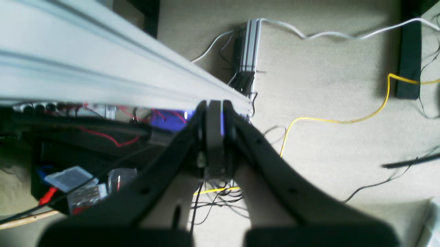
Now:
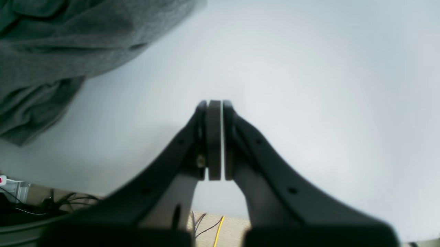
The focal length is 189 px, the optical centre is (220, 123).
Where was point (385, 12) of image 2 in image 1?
out of view
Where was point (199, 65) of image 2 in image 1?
out of view
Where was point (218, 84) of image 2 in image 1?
out of view
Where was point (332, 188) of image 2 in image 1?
out of view
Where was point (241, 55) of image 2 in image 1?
out of view
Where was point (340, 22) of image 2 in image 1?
out of view
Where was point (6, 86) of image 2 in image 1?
out of view
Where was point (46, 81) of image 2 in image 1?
out of view
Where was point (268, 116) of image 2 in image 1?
out of view
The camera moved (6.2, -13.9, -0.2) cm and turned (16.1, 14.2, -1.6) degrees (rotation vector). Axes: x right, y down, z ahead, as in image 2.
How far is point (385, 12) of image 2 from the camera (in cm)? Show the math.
In image 1: out of view, so can't triangulate
Depth ≈ 22.9 cm
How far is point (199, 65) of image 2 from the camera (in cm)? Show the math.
In image 1: out of view, so can't triangulate
Depth ≈ 21.5 cm
